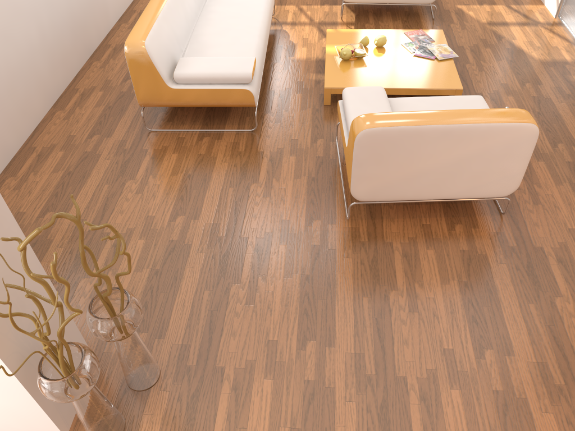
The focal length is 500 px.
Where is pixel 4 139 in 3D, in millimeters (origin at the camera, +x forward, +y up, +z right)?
(3317, 507, -1883)

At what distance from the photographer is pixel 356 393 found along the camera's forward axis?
6.95 feet

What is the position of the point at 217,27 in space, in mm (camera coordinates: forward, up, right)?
(3954, 1491, -555)

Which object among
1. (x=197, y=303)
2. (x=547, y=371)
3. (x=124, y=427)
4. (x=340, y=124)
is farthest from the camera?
(x=340, y=124)

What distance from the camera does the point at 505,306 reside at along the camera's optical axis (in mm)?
2414

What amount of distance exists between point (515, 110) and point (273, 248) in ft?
4.66

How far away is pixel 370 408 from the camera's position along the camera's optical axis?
2.07 m

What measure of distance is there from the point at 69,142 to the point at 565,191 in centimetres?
327

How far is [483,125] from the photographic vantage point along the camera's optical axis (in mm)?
2393

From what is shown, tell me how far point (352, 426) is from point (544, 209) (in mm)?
1743

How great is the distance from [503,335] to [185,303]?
1.52m

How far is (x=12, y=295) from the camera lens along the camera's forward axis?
5.39 ft

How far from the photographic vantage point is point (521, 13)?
4.86 m

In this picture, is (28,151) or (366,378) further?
(28,151)

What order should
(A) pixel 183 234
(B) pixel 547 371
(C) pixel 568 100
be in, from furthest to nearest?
(C) pixel 568 100 > (A) pixel 183 234 > (B) pixel 547 371

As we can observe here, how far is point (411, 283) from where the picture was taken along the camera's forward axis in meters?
2.53

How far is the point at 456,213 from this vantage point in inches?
114

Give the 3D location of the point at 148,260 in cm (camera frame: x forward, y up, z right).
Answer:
(270, -24, -75)

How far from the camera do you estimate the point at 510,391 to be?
6.90 ft

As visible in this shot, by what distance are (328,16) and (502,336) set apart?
3.71 meters

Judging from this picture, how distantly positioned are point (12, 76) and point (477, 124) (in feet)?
9.81

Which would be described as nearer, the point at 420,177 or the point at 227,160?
the point at 420,177

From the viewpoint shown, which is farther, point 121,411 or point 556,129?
point 556,129
